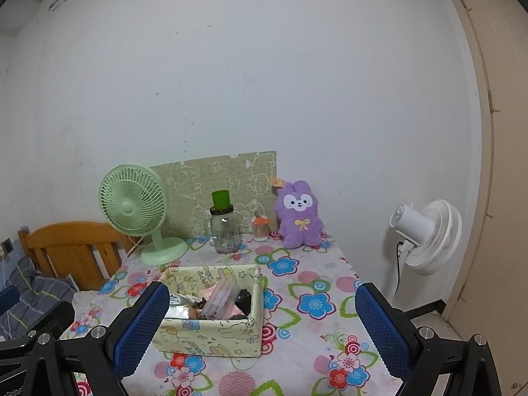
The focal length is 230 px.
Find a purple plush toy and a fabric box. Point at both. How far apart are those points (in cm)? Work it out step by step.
Purple plush toy: at (296, 204), depth ≈ 68.1 cm
Fabric box: at (238, 337), depth ≈ 30.3 cm
Difference across the image ≈ 26.5 cm
Depth difference = 68.1 − 30.3 = 37.8 cm
Total distance = √(difference across the image² + depth difference²) = √(26.5² + 37.8²) = 46.2 cm
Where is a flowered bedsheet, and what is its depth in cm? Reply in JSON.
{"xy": [319, 384], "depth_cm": 26.4}
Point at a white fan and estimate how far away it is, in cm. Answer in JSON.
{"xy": [432, 231], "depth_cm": 61.2}
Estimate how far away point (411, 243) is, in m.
0.677
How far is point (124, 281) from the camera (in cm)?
55.5
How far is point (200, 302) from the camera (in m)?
0.395
